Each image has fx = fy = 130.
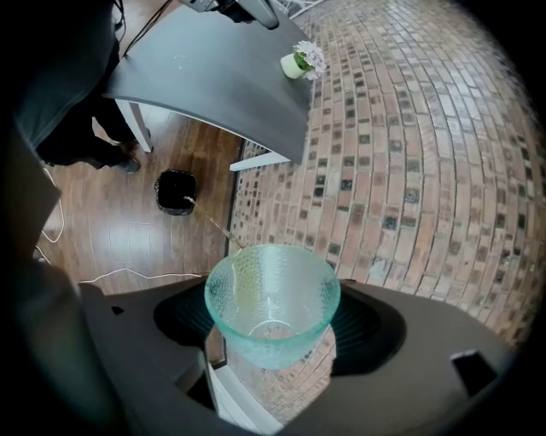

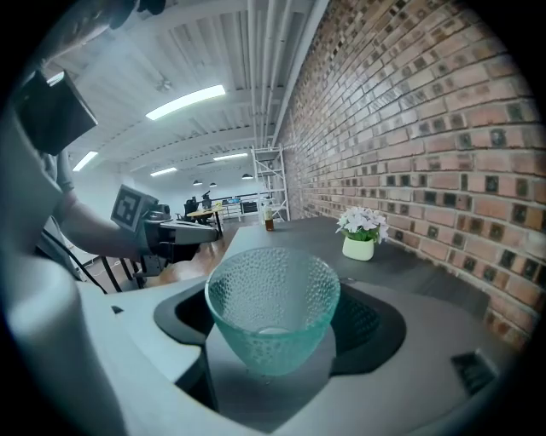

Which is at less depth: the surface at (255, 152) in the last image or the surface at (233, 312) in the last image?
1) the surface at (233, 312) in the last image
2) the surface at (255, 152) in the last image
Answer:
1
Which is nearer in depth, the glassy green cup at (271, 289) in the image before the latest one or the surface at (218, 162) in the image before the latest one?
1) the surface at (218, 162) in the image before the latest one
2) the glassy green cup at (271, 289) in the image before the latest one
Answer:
2
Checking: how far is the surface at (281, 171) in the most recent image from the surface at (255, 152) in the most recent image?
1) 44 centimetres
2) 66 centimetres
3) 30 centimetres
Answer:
2
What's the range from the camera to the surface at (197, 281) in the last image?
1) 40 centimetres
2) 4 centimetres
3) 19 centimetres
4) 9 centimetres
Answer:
4
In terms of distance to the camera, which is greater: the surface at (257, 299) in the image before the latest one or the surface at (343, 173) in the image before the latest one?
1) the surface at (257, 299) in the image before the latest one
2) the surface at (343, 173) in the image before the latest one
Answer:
2
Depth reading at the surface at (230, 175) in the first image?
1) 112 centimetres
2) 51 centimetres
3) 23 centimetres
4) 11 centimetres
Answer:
1
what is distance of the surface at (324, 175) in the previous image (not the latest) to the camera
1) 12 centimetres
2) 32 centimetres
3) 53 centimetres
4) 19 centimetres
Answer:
3
